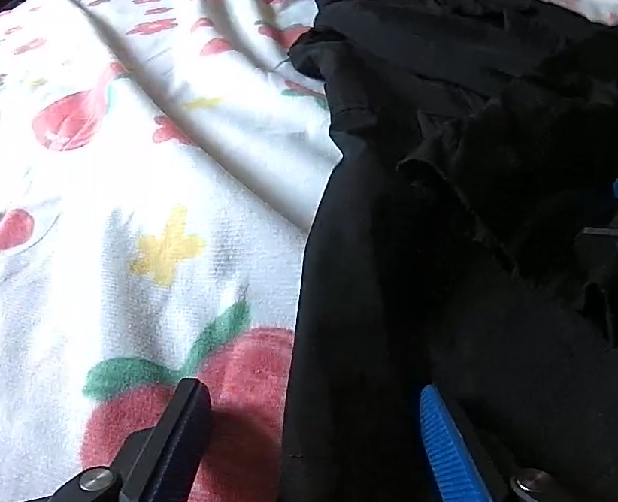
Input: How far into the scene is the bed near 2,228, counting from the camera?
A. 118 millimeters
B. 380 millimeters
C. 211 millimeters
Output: C.
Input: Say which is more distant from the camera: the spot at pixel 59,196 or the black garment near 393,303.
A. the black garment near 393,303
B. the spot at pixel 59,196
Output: B.
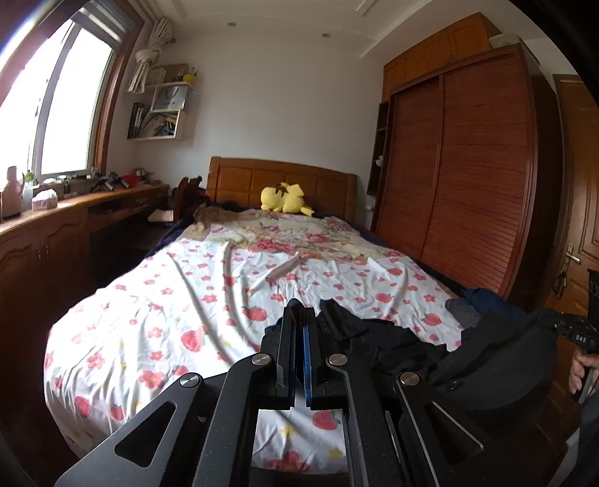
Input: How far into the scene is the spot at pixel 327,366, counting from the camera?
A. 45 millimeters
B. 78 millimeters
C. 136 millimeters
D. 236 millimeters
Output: B.
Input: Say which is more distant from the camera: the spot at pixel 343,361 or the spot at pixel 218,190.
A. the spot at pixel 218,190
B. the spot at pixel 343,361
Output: A.
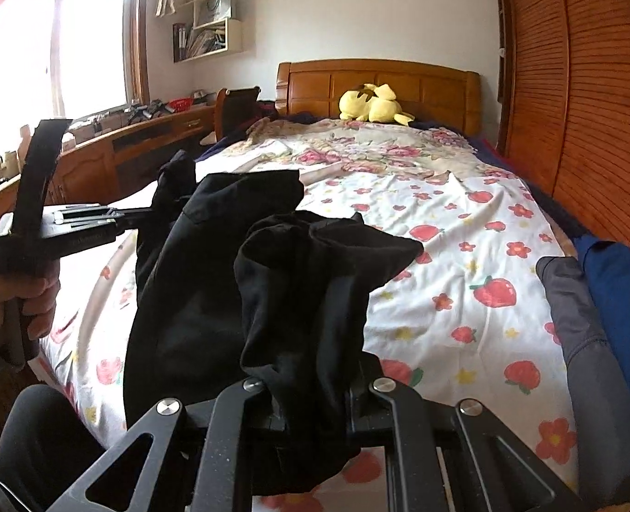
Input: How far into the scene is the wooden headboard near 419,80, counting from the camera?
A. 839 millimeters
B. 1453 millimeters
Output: B.
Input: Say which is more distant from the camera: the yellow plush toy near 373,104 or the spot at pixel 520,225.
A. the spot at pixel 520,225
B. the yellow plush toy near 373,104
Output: B.
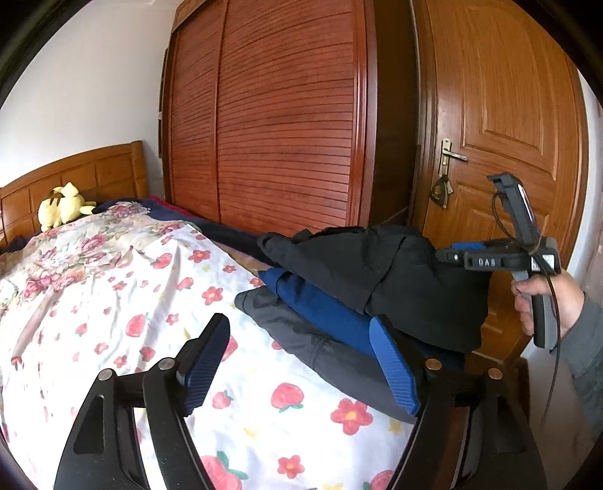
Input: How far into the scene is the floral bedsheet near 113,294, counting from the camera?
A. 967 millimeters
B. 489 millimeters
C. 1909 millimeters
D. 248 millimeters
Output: B.
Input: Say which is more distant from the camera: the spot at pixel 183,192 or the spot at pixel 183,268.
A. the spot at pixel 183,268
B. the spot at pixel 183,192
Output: B.
